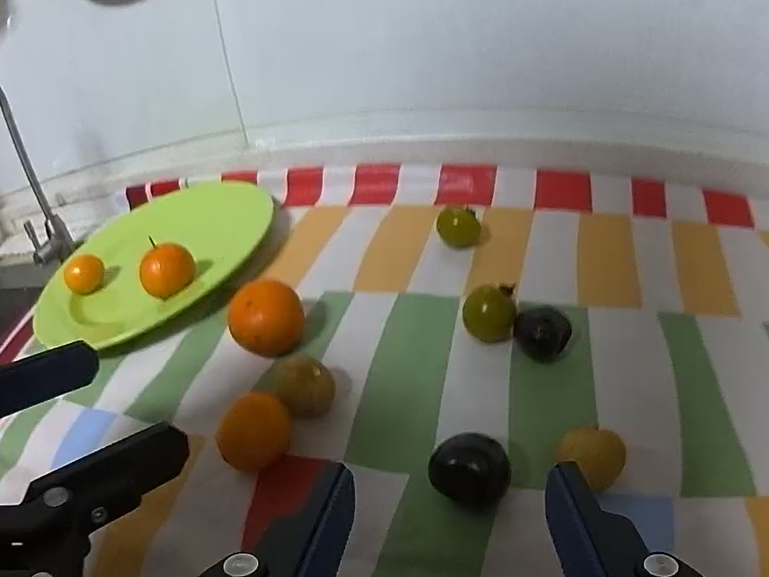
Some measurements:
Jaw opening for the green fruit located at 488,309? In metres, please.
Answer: Probably around 0.026 metres.
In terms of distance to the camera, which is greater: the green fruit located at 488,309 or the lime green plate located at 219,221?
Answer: It would be the lime green plate.
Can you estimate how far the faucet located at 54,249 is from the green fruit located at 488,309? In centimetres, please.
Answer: approx 45.7 centimetres
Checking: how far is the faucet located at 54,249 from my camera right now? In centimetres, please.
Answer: 36.5 centimetres or so.
